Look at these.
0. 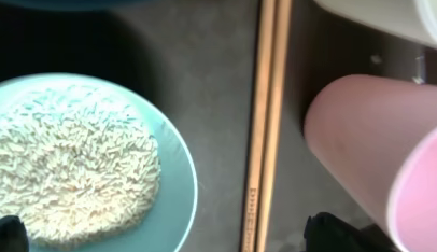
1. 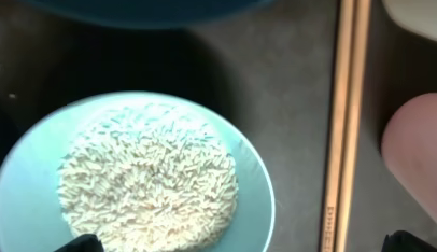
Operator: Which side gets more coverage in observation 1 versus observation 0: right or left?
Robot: Left.
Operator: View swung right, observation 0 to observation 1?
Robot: No.
